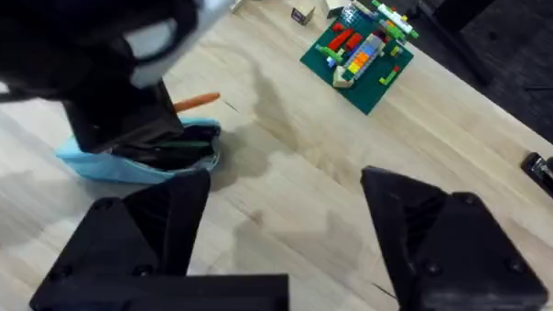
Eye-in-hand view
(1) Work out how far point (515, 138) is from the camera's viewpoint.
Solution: Point (515, 138) lies at roughly 0.63 metres from the camera.
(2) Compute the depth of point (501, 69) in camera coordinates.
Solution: Judging by eye, point (501, 69) is 1.65 metres from the camera.
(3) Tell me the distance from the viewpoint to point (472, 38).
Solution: Point (472, 38) lies at roughly 1.66 metres from the camera.
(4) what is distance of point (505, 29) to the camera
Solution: Seen from the camera, point (505, 29) lies at a depth of 1.70 metres.
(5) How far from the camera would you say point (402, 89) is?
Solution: From the lens, point (402, 89) is about 0.63 metres away.
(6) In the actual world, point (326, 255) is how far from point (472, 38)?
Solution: Point (326, 255) and point (472, 38) sit about 1.62 metres from each other.
